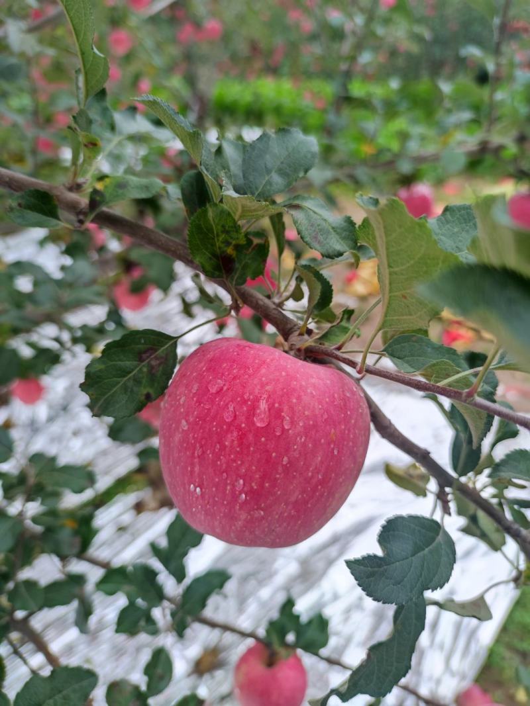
width of the ripe red apple at (260,442) (inches): 3.2
viewer distance to the ripe red apple at (260,442) (inches): 13.3
the green leaf at (403,263) distance to camera (inches): 12.0
